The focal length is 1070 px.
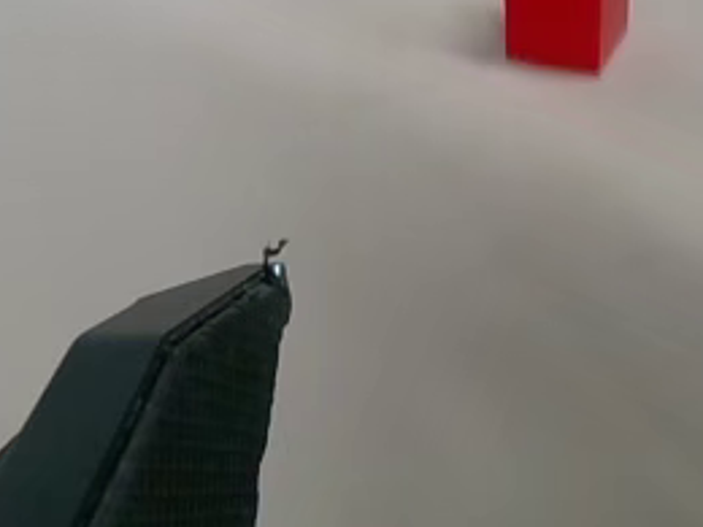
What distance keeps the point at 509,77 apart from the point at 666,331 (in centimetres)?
11.4

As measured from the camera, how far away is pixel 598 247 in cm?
25.4

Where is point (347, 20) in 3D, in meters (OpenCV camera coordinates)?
(-0.001, -0.079, 0.351)

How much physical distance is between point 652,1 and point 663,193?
0.101 m

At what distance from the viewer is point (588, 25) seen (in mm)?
304

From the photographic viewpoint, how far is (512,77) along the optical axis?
0.317 m

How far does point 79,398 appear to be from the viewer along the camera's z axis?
0.248 feet

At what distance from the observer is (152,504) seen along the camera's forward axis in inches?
2.82

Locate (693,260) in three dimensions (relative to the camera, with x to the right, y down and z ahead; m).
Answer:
(0.081, -0.001, 0.247)

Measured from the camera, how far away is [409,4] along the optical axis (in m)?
0.354

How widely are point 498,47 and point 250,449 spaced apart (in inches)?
10.13

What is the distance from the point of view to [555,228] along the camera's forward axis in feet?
0.862

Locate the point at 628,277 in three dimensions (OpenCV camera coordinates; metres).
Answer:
(0.065, 0.003, 0.245)

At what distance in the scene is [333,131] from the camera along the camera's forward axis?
1.004ft

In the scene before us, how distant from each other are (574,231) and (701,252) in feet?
0.104

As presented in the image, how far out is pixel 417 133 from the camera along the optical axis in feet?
0.986
